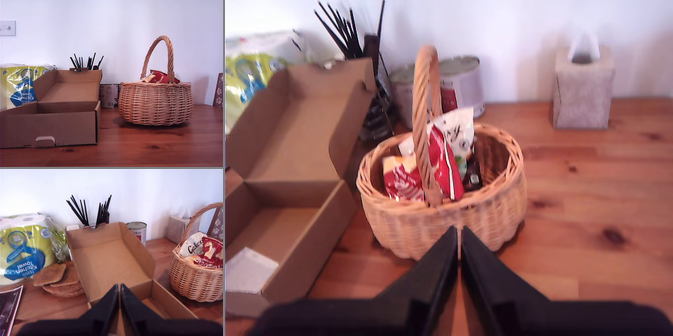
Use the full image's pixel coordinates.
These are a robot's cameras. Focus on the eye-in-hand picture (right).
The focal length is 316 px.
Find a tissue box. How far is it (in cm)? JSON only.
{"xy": [583, 84], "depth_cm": 55.3}
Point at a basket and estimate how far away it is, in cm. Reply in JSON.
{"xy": [436, 211], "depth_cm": 33.4}
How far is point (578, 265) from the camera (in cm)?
38.5
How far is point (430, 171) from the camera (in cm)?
32.5
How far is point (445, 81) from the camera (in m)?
0.654
